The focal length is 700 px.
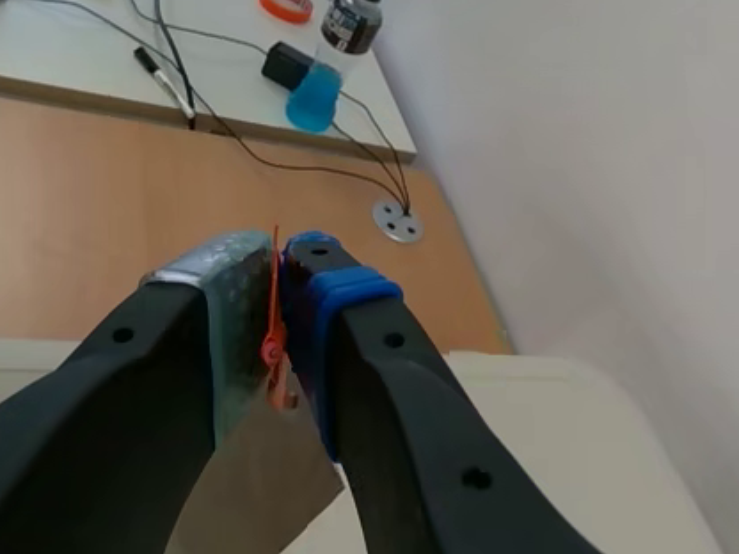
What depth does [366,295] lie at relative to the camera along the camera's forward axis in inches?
3.98

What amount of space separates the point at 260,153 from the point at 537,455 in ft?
1.829

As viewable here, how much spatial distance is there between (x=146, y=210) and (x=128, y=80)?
8.43 inches

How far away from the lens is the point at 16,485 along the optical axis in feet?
0.204

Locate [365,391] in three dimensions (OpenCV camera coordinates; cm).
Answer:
(-0.1, 1.4, 8.8)

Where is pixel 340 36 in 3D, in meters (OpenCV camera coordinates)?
(-0.036, -0.297, 0.842)

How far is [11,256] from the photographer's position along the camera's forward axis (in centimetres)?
63.1

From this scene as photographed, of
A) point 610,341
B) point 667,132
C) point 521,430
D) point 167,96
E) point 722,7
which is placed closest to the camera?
point 521,430

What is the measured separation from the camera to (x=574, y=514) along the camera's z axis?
0.444 meters

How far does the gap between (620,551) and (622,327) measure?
12.85 inches

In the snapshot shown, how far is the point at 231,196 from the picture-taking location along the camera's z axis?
806mm

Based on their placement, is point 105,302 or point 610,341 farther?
point 610,341

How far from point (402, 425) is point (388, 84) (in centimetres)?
113.6

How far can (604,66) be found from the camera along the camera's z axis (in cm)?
75.3

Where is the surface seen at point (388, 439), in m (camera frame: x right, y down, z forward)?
(0.002, 0.018, 0.078)

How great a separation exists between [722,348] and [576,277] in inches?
7.31

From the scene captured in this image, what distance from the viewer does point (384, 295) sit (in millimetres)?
102

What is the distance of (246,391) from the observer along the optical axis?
12.0cm

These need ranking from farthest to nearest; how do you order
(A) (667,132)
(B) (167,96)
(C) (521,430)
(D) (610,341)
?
(B) (167,96), (D) (610,341), (A) (667,132), (C) (521,430)

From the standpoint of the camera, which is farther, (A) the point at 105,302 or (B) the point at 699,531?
(A) the point at 105,302

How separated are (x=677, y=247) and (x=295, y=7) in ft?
2.439

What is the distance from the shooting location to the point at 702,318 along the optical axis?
0.648 meters
